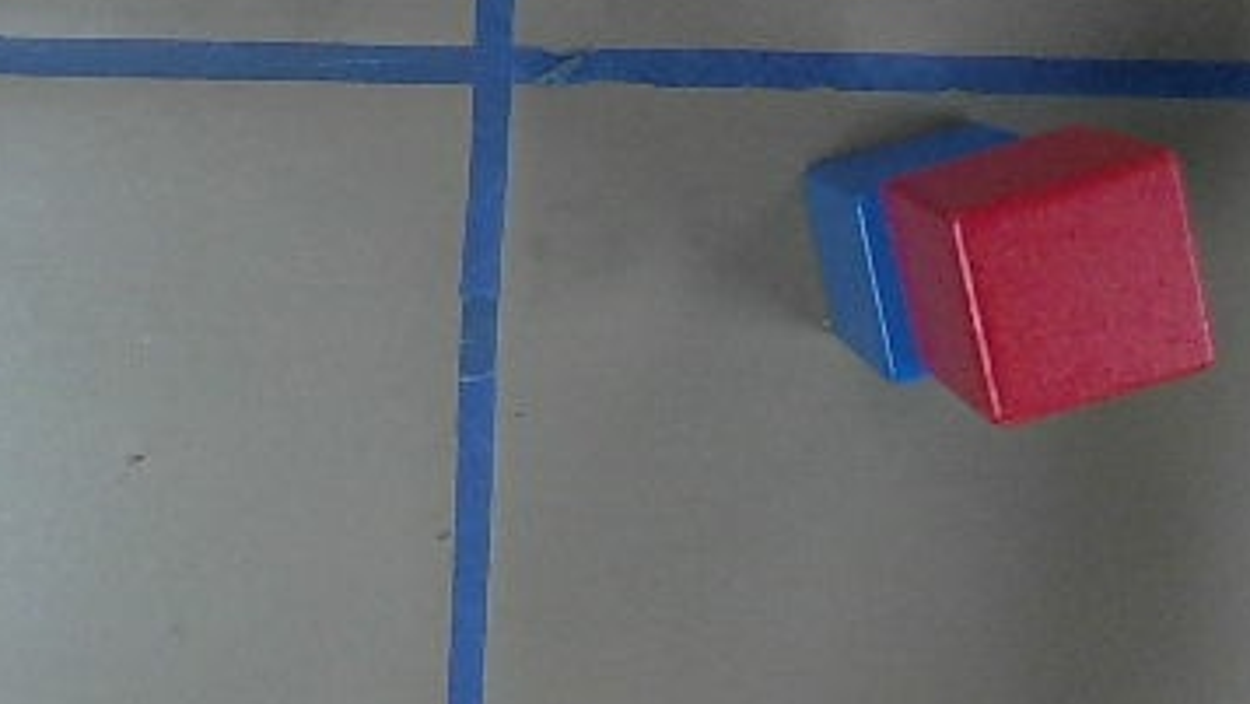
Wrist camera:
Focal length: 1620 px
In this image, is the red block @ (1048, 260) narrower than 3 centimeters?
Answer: No.
